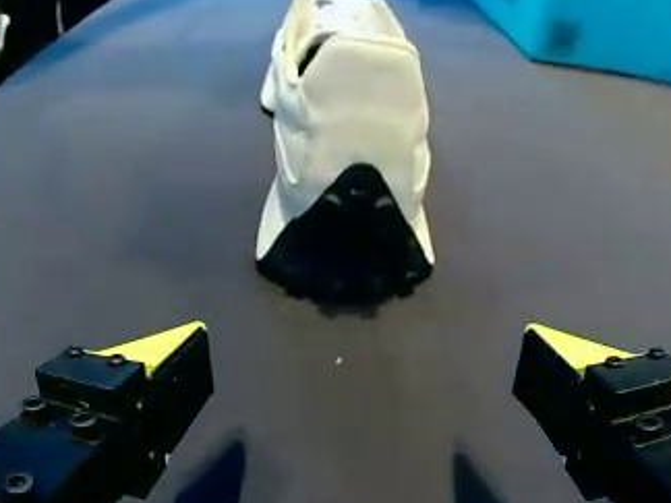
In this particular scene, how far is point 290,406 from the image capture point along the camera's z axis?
17.7 cm

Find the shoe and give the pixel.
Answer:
[338, 141]

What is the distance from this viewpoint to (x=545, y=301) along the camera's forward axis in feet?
0.71

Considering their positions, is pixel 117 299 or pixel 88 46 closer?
pixel 117 299

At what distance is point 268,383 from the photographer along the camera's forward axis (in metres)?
0.18

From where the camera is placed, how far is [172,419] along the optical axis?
10.2cm

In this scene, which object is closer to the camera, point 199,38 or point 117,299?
point 117,299

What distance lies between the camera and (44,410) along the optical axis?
7.2 cm

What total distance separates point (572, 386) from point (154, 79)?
42.5 cm

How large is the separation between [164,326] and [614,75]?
1.883 feet

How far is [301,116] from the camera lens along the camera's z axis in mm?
166

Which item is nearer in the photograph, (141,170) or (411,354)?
(411,354)

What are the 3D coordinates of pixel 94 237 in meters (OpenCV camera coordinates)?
(-0.146, -0.003, 0.236)

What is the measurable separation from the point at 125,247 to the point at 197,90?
0.644 ft

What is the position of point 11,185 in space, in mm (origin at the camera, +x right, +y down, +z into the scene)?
(-246, -37, 261)

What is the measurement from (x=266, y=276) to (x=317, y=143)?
0.282ft

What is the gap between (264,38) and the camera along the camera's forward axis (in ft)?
1.50

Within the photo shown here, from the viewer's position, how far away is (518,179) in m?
0.29
